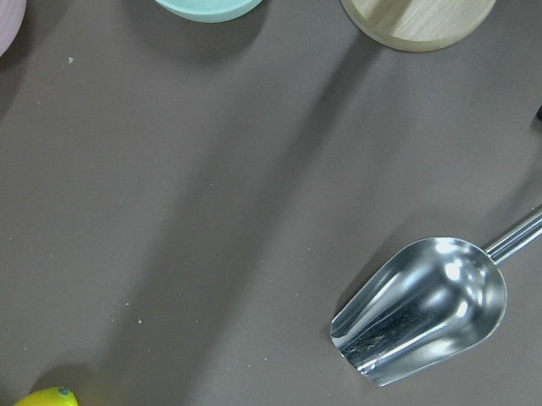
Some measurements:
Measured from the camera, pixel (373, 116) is 0.377 meters away.
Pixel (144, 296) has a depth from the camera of 0.379 meters.
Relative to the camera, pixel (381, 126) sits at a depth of 0.376 meters.
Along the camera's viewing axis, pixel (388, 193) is 0.374 meters out.
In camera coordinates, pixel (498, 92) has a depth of 0.373 meters.
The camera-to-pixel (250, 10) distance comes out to 0.384 meters.
